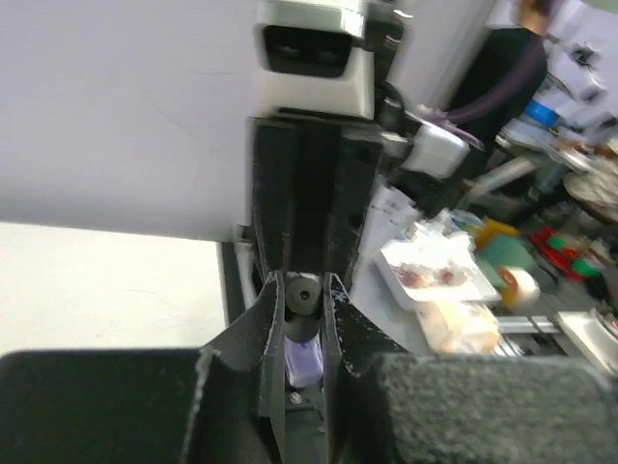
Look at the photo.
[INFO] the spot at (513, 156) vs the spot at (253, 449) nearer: the spot at (253, 449)
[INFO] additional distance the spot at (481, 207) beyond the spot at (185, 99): 247.7 cm
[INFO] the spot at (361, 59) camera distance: 17.3 cm
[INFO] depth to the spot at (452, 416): 3.1 cm
